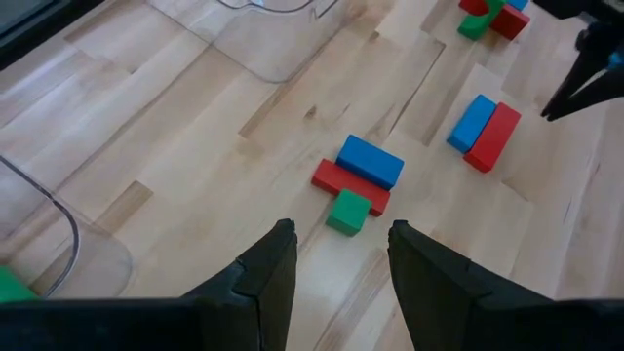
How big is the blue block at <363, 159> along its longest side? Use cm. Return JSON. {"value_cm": 5.9}
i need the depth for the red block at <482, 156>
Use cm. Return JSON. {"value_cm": 33.7}
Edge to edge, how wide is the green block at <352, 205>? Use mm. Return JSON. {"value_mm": 30}
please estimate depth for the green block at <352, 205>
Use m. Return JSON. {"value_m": 0.281}
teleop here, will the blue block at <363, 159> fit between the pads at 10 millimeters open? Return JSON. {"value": false}
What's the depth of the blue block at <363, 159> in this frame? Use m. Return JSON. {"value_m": 0.300}
